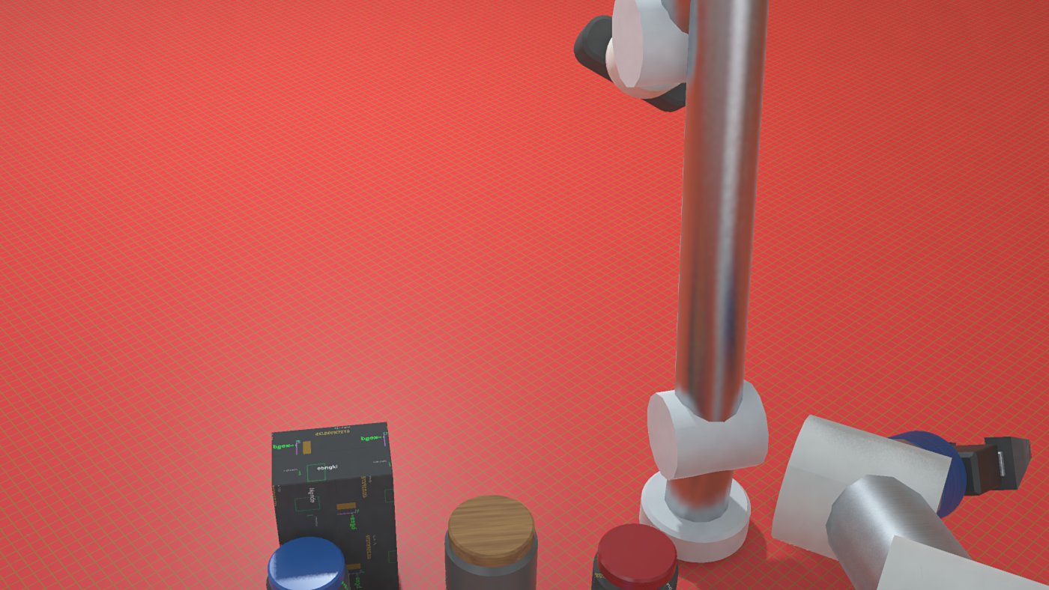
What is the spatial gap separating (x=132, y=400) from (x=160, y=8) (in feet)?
3.674

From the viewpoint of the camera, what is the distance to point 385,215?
1.668 meters

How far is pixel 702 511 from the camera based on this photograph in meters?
1.155

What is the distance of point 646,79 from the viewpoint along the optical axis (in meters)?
1.000

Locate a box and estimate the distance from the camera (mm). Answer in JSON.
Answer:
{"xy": [339, 496], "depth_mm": 1032}

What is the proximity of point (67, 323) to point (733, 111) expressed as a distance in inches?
34.41

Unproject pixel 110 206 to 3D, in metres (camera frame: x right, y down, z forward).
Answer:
(-0.564, -0.121, 1.671)

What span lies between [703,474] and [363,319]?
516mm

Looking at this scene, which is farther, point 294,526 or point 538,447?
point 538,447

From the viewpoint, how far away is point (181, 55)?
2.069 metres

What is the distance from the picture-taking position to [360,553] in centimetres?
107.5

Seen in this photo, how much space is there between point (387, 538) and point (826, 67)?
1345 mm

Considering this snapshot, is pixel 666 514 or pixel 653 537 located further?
pixel 666 514

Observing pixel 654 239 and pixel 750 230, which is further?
pixel 654 239

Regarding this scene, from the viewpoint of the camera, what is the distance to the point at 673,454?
3.615 feet

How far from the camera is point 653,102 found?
3.888 ft

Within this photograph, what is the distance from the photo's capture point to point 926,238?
5.417 ft

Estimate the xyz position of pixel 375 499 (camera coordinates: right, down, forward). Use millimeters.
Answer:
(-126, 173, 1040)
